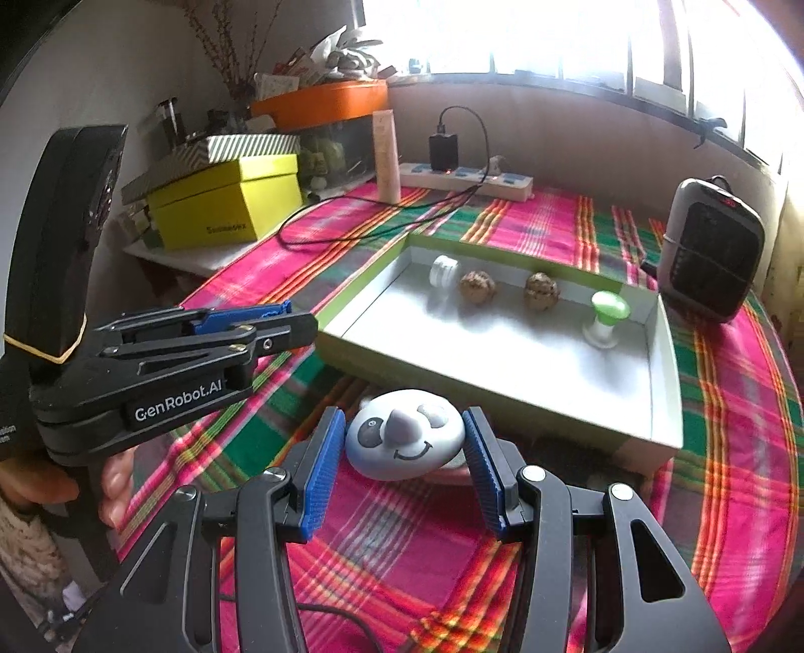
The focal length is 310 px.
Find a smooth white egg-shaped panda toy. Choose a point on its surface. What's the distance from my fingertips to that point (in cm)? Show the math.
Where the fingertips would meet: pixel (401, 422), depth ≈ 12.9 cm
Smooth white egg-shaped panda toy: pixel (403, 434), depth ≈ 10.0 cm
Ahead = object depth - fingertip depth = 10.0 - 12.9 = -2.9 cm
Right of the fingertips ≈ 0.0 cm
Down from the fingertips ≈ -0.4 cm
Total distance = √(ahead² + right² + down²) = √((-2.9)² + 0.0² + (-0.4)²) = 2.9 cm
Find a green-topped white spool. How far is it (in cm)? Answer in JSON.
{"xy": [612, 309], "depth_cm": 18.7}
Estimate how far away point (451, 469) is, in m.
0.139
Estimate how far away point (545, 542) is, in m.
0.051
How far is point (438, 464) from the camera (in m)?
0.100
